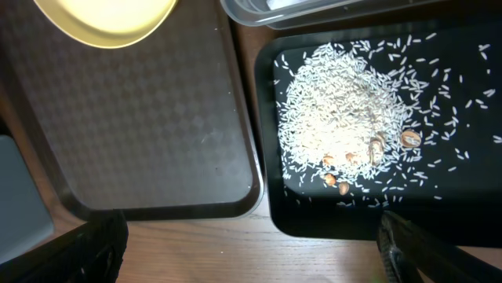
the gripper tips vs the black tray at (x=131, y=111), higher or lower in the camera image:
lower
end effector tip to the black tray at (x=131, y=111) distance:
25.0 cm
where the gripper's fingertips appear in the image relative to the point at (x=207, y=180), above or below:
below
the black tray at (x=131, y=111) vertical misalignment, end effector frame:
down by 2.0 cm
